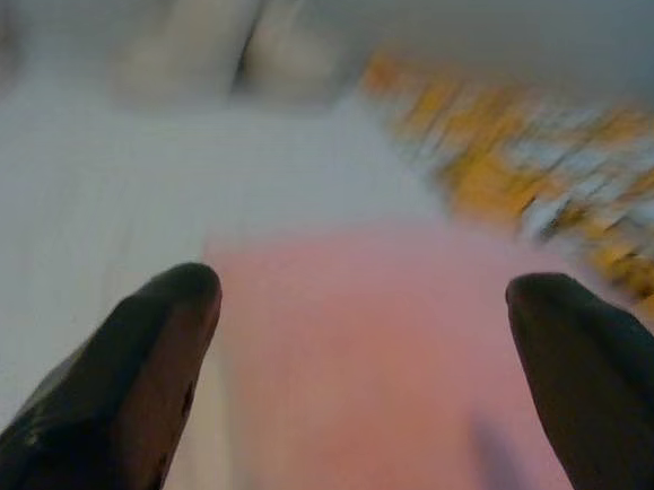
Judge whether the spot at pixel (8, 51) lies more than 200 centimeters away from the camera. No.
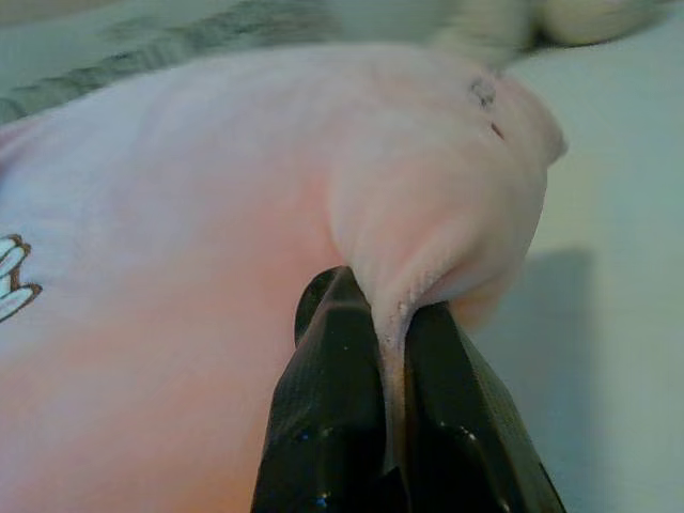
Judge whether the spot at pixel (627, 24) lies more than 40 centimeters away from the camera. Yes.
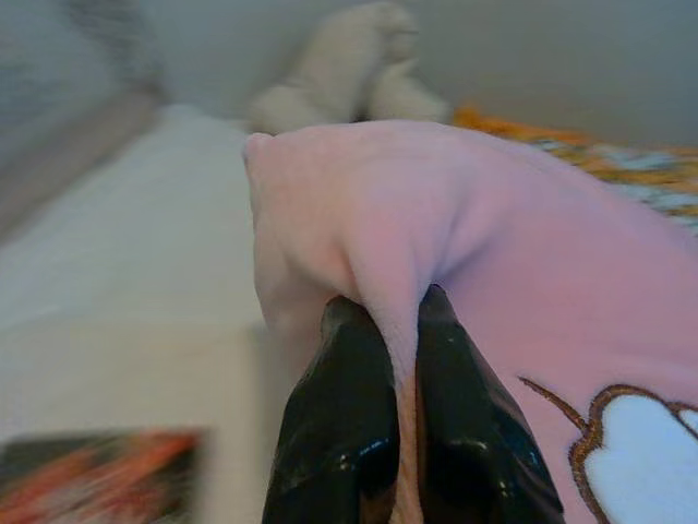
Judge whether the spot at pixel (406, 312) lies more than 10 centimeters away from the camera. No.
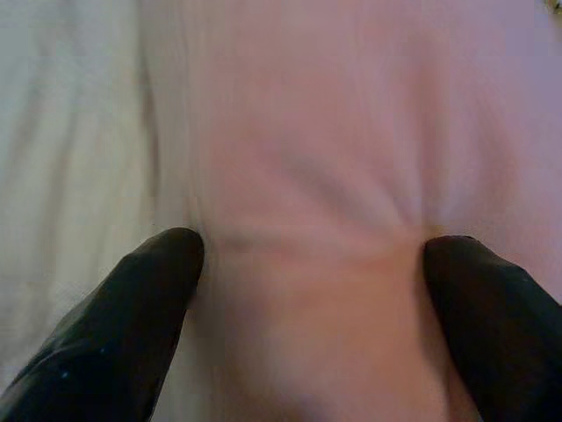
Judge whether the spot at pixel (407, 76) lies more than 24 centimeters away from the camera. No.
